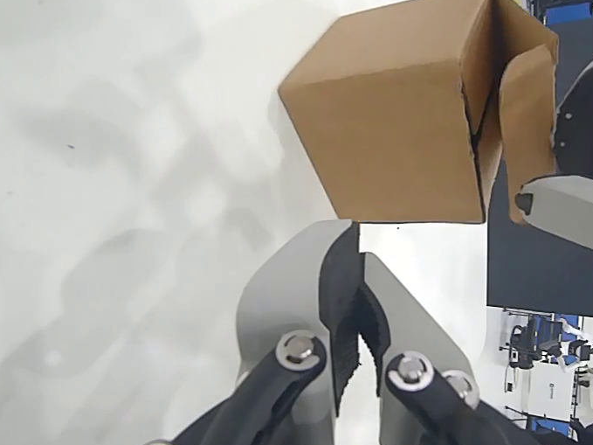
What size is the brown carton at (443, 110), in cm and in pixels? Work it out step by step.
True size ≈ 11.3 cm
Edges: (303, 143), (553, 86)
Apparent size = √((553 - 303)² + (143 - 86)²) = 256 px
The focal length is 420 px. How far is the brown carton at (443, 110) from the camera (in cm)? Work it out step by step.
Depth = focal length · true size / apparent size = 420 · 11.3 / 256 = 18.5 cm
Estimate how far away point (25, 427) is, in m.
0.105
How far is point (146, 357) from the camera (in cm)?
13.6
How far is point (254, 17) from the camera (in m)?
0.174
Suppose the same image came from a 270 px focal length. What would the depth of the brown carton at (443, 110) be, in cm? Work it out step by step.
Depth = focal length · true size / apparent size = 270 · 11.3 / 256 = 11.9 cm
